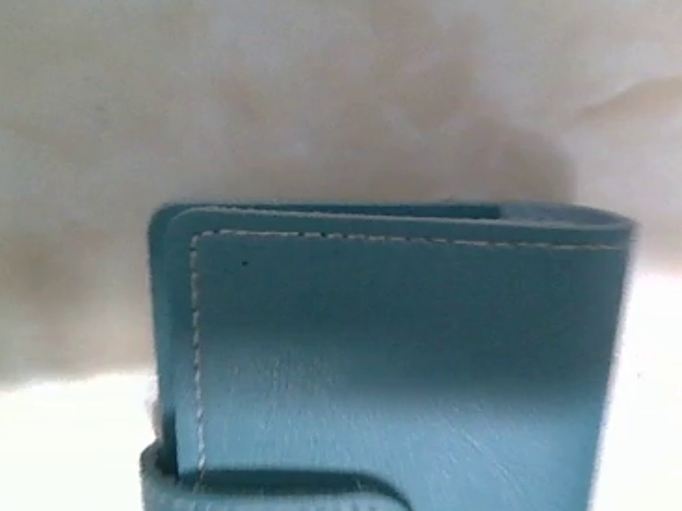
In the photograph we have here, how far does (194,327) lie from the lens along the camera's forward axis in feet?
0.353

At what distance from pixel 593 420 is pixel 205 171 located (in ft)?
0.243

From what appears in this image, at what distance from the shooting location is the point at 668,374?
0.457ft

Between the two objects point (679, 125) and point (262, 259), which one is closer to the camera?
point (262, 259)

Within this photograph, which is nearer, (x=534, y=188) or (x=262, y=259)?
(x=262, y=259)

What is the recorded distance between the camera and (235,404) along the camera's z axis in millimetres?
110

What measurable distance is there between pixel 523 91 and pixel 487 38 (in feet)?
0.035

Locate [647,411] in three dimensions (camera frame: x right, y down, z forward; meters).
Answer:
(0.062, 0.032, 0.141)

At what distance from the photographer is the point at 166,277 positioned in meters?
0.108

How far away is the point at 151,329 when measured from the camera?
12.6 cm

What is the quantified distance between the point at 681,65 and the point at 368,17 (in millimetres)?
55

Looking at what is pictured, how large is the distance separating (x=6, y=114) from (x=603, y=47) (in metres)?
0.094

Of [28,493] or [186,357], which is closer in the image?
[186,357]

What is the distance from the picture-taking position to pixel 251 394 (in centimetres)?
10.9

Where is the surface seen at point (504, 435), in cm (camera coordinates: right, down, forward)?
(2.6, 2.8, 11.2)

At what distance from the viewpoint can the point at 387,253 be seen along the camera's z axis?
10.5 cm

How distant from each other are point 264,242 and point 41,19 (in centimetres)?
4.6

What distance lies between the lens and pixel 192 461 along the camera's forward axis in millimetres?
113

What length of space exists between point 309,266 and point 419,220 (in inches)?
0.66

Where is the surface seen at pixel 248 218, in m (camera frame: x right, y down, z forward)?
(-0.013, -0.005, 0.104)

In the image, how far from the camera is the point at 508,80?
0.122 m
